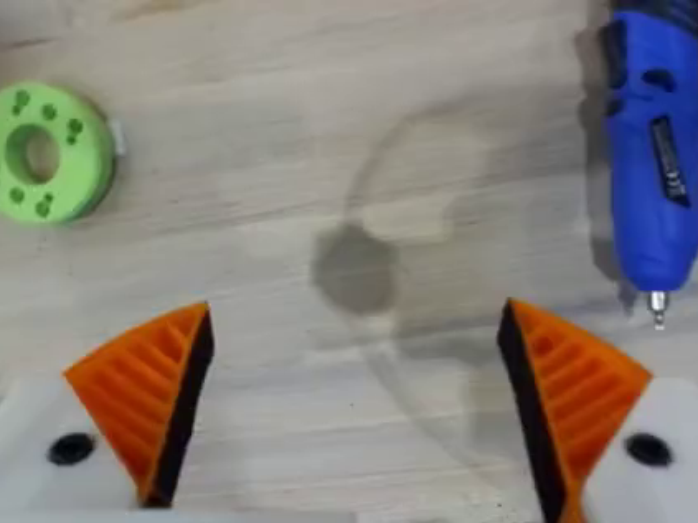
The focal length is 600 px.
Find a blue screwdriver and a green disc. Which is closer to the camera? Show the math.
Blue screwdriver: at (654, 35), depth: about 31.6 cm
Green disc: at (33, 116), depth: about 37.7 cm
Comparison: 31.6 < 37.7
Answer: blue screwdriver
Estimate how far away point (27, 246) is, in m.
0.41
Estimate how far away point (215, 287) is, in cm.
40.4
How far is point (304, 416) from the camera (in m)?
0.41
